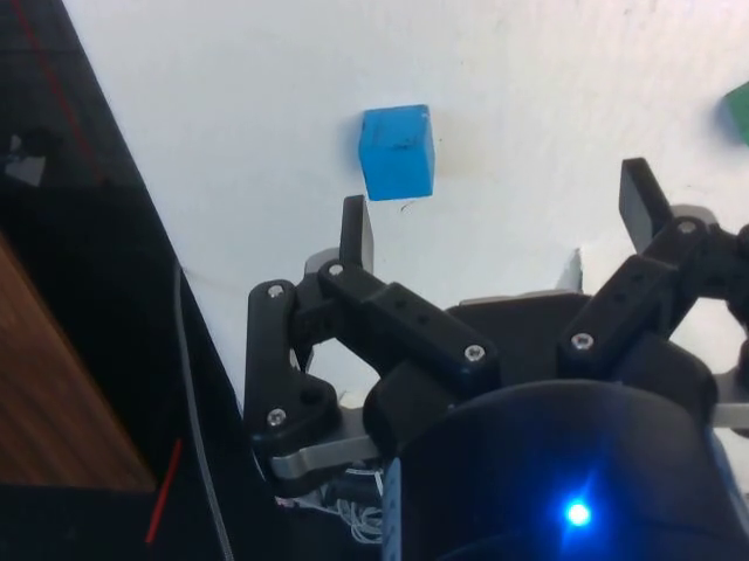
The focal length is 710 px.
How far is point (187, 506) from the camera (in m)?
1.085
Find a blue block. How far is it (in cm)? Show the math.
Location: (398, 151)
Opposite edges: (392, 108), (401, 198)
Size in the image = sqrt((401 - 392)^2 + (198 - 108)^2) = 90 px
Physical size ≈ 6.8 cm
Depth = focal length * physical size / size in the image = 710 * 6.8 / 90 = 53.6 cm
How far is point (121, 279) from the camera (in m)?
1.667
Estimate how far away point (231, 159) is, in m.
0.588
